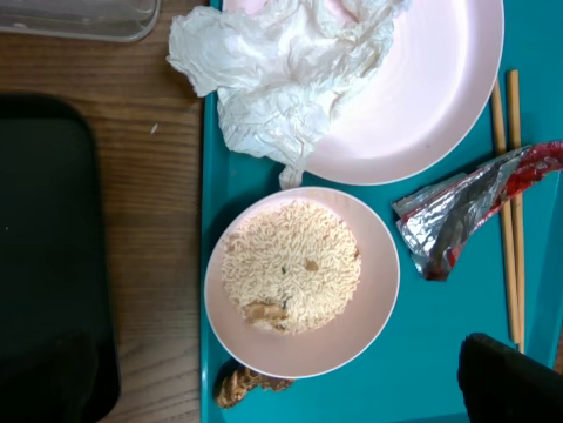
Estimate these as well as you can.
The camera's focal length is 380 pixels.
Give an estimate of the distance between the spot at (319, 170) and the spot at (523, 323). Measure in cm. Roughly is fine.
Approx. 24 cm.
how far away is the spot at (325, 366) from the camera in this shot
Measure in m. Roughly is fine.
Approx. 0.24 m.
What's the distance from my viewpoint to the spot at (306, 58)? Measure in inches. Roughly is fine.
Approx. 9 in.
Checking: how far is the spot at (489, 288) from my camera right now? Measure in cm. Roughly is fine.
Approx. 32 cm.
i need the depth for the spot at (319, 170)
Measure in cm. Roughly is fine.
Approx. 24 cm.
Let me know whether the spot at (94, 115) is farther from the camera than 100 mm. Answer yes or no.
Yes.
